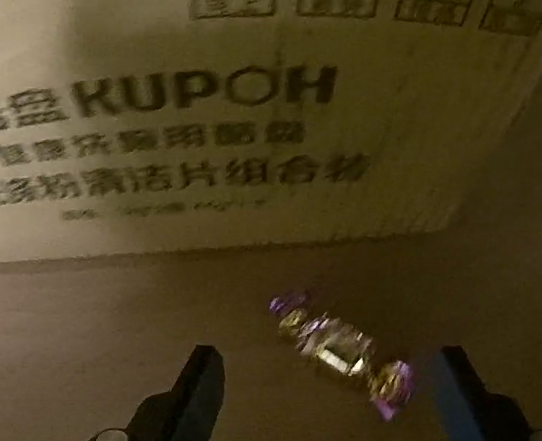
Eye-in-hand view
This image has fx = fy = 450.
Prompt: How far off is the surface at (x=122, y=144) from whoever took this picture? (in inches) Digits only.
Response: 4.6

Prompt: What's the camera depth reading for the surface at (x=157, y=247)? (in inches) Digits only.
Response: 6.7

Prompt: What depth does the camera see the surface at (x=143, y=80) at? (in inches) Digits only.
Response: 3.9

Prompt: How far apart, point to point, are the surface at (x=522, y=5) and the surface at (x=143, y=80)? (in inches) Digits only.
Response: 3.5

